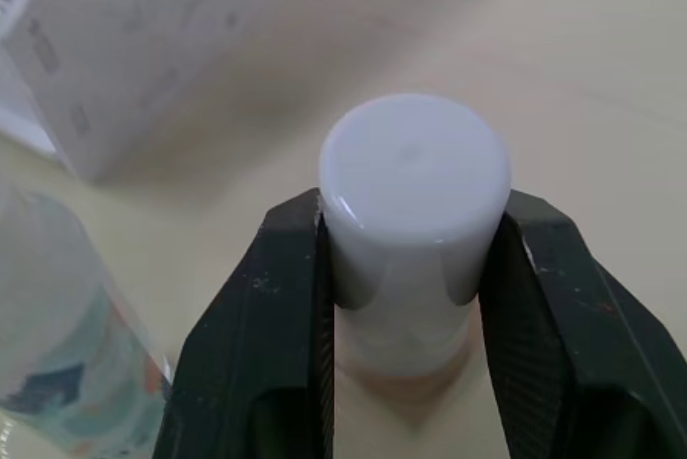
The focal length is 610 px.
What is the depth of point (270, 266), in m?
0.071
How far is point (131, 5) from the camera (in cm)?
19.3
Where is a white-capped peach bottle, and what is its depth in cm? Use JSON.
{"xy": [414, 189], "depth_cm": 7.6}
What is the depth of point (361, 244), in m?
0.076
